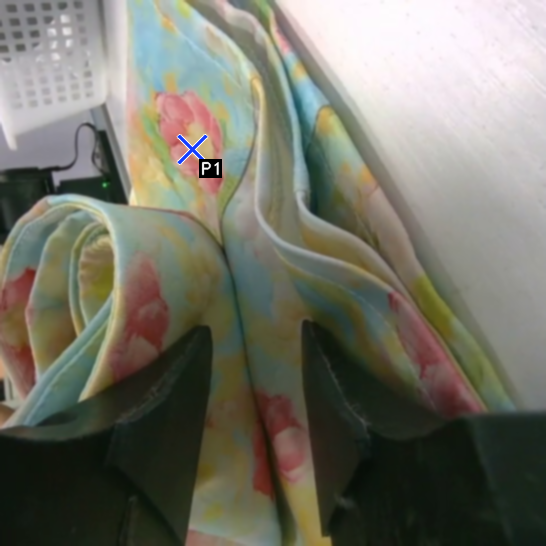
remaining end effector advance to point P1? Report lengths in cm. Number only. 8.2
